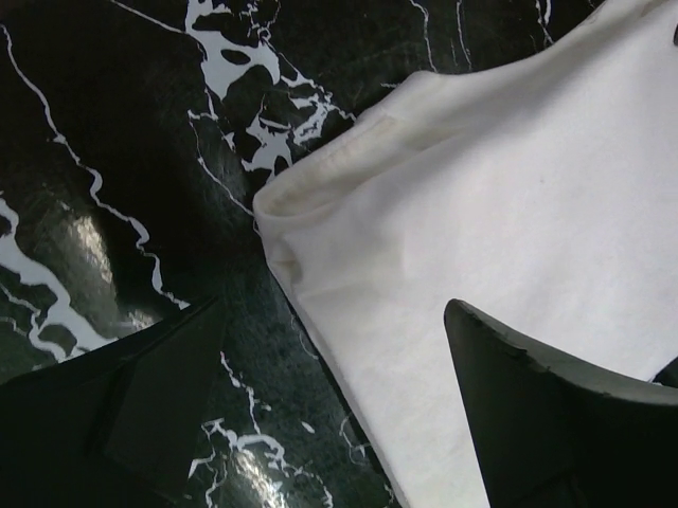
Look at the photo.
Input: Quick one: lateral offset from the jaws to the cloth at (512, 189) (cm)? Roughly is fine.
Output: right by 7 centimetres
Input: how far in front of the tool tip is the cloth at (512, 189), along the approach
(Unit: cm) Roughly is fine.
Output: approximately 5 centimetres
